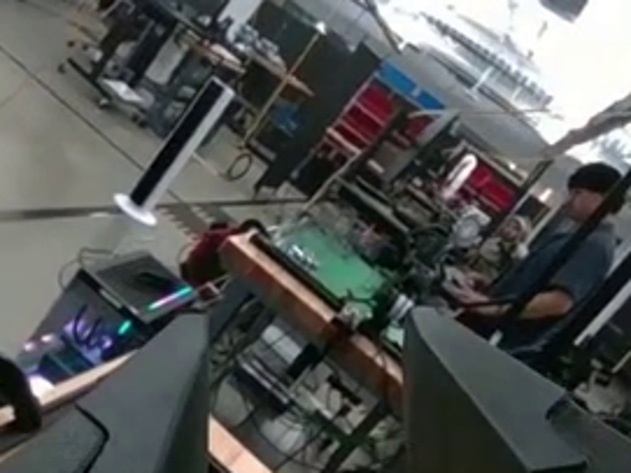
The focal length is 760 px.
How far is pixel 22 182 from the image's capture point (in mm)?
3591

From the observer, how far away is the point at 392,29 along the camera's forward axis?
507.1 cm

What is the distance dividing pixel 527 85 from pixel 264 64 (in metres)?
1.698

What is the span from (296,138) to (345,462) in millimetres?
2631

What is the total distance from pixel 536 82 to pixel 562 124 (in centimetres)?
30.5

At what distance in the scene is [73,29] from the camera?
524.2 centimetres

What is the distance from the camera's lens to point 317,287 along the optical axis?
6.666ft

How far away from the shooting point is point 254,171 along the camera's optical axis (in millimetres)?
5177

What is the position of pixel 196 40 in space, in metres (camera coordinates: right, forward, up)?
(-0.841, 5.209, 1.372)

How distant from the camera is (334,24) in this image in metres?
5.097

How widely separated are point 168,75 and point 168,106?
0.704 ft

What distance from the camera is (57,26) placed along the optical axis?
17.243 ft

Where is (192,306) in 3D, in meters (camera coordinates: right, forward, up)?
(-0.377, 2.255, -0.210)

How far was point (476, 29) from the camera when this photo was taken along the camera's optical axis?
16.320 feet

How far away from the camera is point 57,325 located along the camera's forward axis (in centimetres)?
201.7

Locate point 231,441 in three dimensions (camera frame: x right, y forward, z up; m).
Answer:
(-0.112, 0.984, -0.267)

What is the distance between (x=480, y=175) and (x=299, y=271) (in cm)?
274.0
